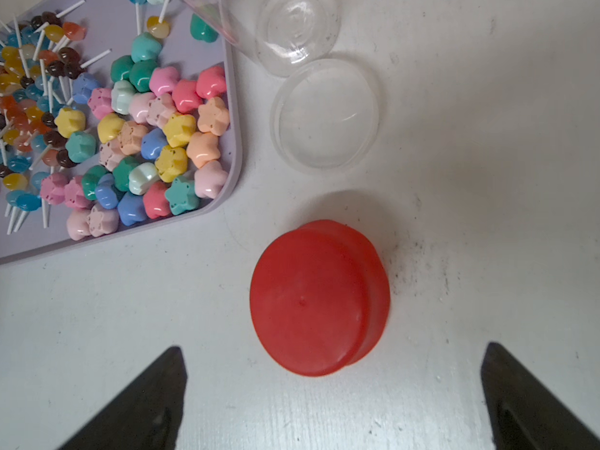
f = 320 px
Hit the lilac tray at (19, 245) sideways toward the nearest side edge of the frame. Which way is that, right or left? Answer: left
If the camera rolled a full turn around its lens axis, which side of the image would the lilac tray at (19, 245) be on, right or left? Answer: left
